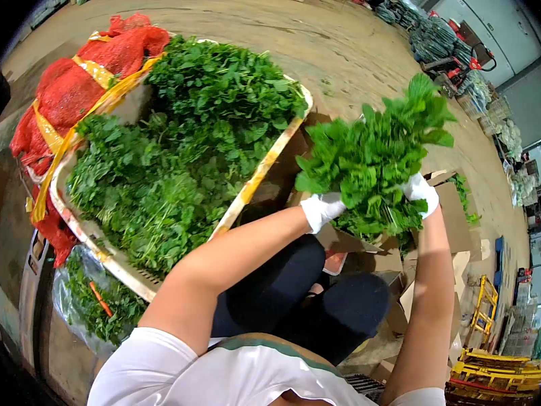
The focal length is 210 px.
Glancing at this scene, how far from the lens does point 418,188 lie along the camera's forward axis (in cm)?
26.6

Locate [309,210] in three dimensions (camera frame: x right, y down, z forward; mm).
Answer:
(58, 11, 306)

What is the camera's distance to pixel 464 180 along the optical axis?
1.556ft

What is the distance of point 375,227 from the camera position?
1.079 feet

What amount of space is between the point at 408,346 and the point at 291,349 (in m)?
0.18

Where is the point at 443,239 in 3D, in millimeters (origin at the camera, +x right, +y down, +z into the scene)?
(282, 59, 248)

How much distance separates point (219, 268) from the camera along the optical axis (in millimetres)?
255

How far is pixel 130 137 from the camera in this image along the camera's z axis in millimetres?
384

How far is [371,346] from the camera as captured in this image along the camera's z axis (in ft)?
2.38

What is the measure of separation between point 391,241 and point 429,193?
42.0 cm

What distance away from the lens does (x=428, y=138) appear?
8.42 inches

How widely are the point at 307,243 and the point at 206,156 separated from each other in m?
0.36

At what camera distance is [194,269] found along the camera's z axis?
9.64 inches

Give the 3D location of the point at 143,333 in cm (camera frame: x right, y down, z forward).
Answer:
(-11.8, 11.7, 13.4)

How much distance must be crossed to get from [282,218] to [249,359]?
0.20m

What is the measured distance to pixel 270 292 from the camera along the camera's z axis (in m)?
0.34
